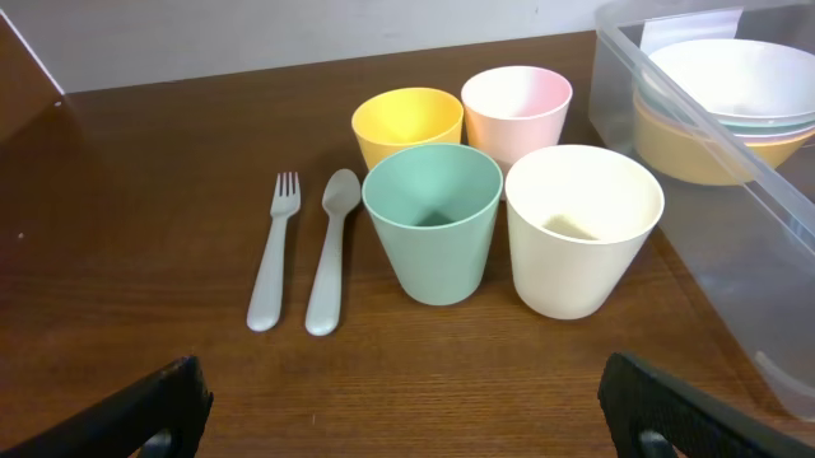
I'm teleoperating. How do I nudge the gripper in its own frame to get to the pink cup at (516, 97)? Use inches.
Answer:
right 3.3 inches, up 0.9 inches and forward 10.4 inches
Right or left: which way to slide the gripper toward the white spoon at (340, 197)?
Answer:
left
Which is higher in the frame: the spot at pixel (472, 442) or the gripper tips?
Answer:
the gripper tips
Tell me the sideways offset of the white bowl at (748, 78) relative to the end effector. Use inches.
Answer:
right 10.6 inches
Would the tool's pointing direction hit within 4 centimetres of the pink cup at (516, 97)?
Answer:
no
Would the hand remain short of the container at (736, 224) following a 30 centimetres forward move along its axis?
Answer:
no
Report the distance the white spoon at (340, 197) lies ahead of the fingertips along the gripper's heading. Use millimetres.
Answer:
258 millimetres
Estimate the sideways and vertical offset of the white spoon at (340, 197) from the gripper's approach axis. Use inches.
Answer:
left 2.3 inches and down 2.3 inches
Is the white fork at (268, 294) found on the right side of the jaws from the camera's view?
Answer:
no
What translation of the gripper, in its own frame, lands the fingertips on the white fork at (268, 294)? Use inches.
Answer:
left 3.9 inches, down 3.8 inches and forward 6.7 inches
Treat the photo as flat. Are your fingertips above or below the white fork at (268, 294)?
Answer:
below
